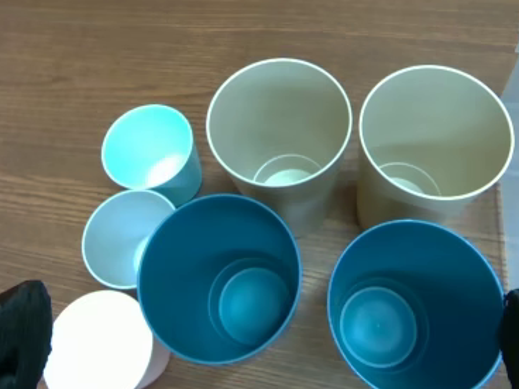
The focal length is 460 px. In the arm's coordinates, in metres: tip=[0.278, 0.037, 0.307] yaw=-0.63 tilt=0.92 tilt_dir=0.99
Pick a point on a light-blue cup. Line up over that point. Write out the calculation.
Light-blue cup: at (151, 159)
Where the gripper would land: (303, 352)
Error right in the picture ~ -0.137 m
Error up in the picture ~ 0.161 m
Picture right, in the arm's axes = (cos(yaw), sin(yaw)) = (cos(-0.63), sin(-0.63)) = (0.808, -0.589)
Picture up, in the arm's axes = (-sin(yaw), cos(yaw)) = (0.589, 0.808)
Move = error right * picture right + error up * picture up = -0.137 * (0.808, -0.589) + 0.161 * (0.589, 0.808) = (-0.016, 0.211) m
Goal = tip + move = (0.278, 0.037) + (-0.016, 0.211) = (0.262, 0.248) m
Distance to move = sqrt((-0.016)**2 + 0.211**2) = 0.212 m
Lined up to begin with (within 0.02 m)? 0.212 >= 0.02, so no
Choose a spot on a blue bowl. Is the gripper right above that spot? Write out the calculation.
Blue bowl: at (219, 276)
Where the gripper would land: (303, 352)
Error right in the picture ~ -0.066 m
Error up in the picture ~ 0.055 m
Picture right, in the arm's axes = (cos(yaw), sin(yaw)) = (cos(-0.63), sin(-0.63)) = (0.808, -0.589)
Picture up, in the arm's axes = (-sin(yaw), cos(yaw)) = (0.589, 0.808)
Move = error right * picture right + error up * picture up = -0.066 * (0.808, -0.589) + 0.055 * (0.589, 0.808) = (-0.021, 0.083) m
Goal = tip + move = (0.278, 0.037) + (-0.021, 0.083) = (0.257, 0.120) m
Distance to move = sqrt((-0.021)**2 + 0.083**2) = 0.086 m
Lined up (within 0.02 m)? 0.086 >= 0.02, so no
